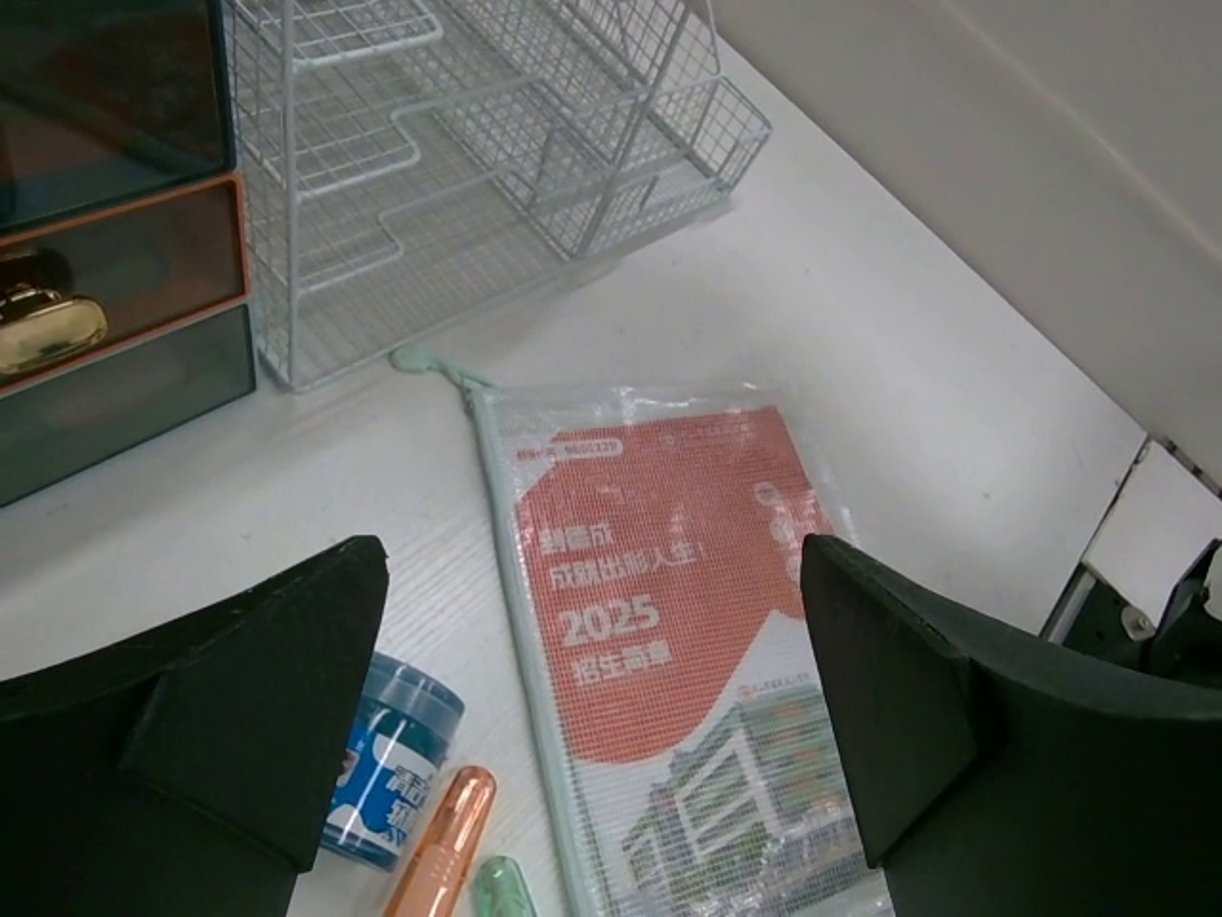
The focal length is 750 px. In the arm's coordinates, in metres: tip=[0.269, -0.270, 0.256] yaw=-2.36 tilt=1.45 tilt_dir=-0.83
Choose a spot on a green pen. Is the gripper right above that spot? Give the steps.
Green pen: at (493, 887)
Where the gripper would land: (447, 750)
Gap right in the picture: about 0.030 m
Gap up in the picture: about -0.049 m
Picture right, in the arm's axes = (cos(yaw), sin(yaw)) = (cos(-2.36), sin(-2.36)) = (-0.710, -0.704)
Picture up, in the arm's axes = (-sin(yaw), cos(yaw)) = (0.704, -0.710)
Move = gap right * picture right + gap up * picture up = 0.030 * (-0.710, -0.704) + (-0.049) * (0.704, -0.710) = (-0.056, 0.014) m
New position = tip + move = (0.269, -0.270) + (-0.056, 0.014) = (0.213, -0.256) m
Distance to move = sqrt((-0.056)^2 + 0.014^2) = 0.058 m
Lined up (within 0.02 m)? 0.058 >= 0.02, so no
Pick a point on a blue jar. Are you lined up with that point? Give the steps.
Blue jar: at (409, 715)
Where the gripper would land: (447, 750)
Gap right in the picture: about -0.018 m
Gap up in the picture: about 0.010 m
Picture right, in the arm's axes = (cos(yaw), sin(yaw)) = (cos(-2.36), sin(-2.36)) = (-0.710, -0.704)
Picture up, in the arm's axes = (-sin(yaw), cos(yaw)) = (0.704, -0.710)
Move = gap right * picture right + gap up * picture up = -0.018 * (-0.710, -0.704) + 0.010 * (0.704, -0.710) = (0.020, 0.006) m
New position = tip + move = (0.269, -0.270) + (0.020, 0.006) = (0.289, -0.264) m
Distance to move = sqrt(0.020^2 + 0.006^2) = 0.021 m
Lined up (within 0.02 m)? 0.021 >= 0.02, so no
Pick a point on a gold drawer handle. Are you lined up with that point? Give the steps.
Gold drawer handle: at (48, 325)
Where the gripper would land: (447, 750)
Gap right in the picture: about -0.165 m
Gap up in the picture: about 0.116 m
Picture right, in the arm's axes = (cos(yaw), sin(yaw)) = (cos(-2.36), sin(-2.36)) = (-0.710, -0.704)
Picture up, in the arm's axes = (-sin(yaw), cos(yaw)) = (0.704, -0.710)
Move = gap right * picture right + gap up * picture up = -0.165 * (-0.710, -0.704) + 0.116 * (0.704, -0.710) = (0.199, 0.034) m
New position = tip + move = (0.269, -0.270) + (0.199, 0.034) = (0.468, -0.236) m
Distance to move = sqrt(0.199^2 + 0.034^2) = 0.202 m
Lined up (within 0.02 m)? 0.202 >= 0.02, so no
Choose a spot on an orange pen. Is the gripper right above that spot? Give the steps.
Orange pen: at (434, 877)
Where the gripper would land: (447, 750)
Gap right in the picture: about 0.003 m
Gap up in the picture: about -0.047 m
Picture right, in the arm's axes = (cos(yaw), sin(yaw)) = (cos(-2.36), sin(-2.36)) = (-0.710, -0.704)
Picture up, in the arm's axes = (-sin(yaw), cos(yaw)) = (0.704, -0.710)
Move = gap right * picture right + gap up * picture up = 0.003 * (-0.710, -0.704) + (-0.047) * (0.704, -0.710) = (-0.035, 0.031) m
New position = tip + move = (0.269, -0.270) + (-0.035, 0.031) = (0.234, -0.239) m
Distance to move = sqrt((-0.035)^2 + 0.031^2) = 0.047 m
Lined up (within 0.02 m)? 0.047 >= 0.02, so no
